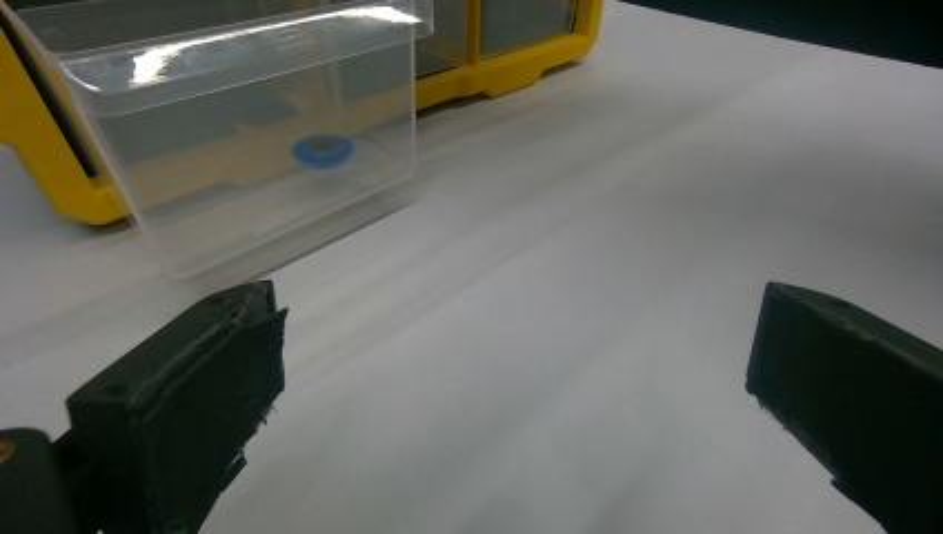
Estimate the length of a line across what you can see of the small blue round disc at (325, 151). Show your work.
Physical size ≈ 2.6 cm
Edges: (292, 151), (352, 151)
Size in the image = 352 − 292 = 60 px
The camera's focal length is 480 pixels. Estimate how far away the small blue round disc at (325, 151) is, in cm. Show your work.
Depth = focal length × physical size ÷ size in the image = 480 × 2.6 ÷ 60 = 20.8 cm
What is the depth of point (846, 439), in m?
0.066
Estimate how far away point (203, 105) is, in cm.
15.6
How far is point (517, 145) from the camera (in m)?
0.310
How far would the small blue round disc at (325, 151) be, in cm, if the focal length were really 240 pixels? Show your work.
Depth = focal length × physical size ÷ size in the image = 240 × 2.6 ÷ 60 = 10.4 cm
